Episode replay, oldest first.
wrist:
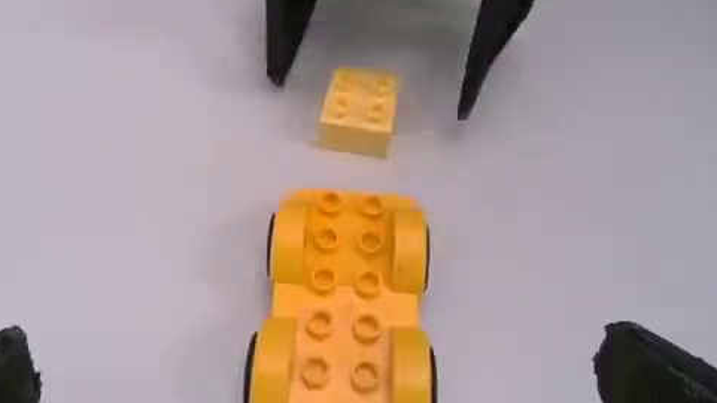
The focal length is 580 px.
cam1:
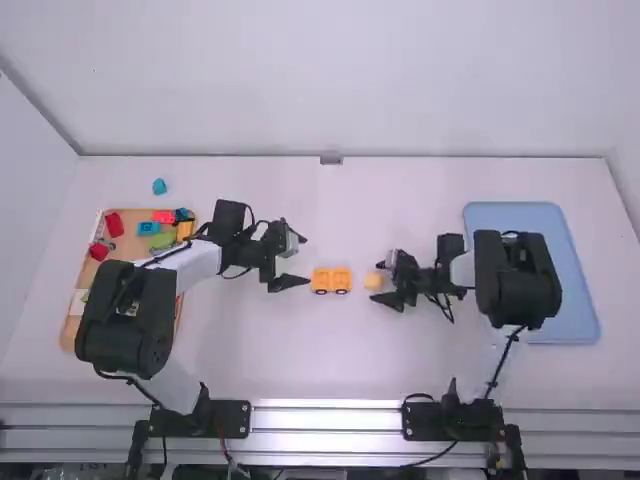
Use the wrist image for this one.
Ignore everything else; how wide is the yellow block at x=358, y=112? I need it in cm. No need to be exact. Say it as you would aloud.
three centimetres
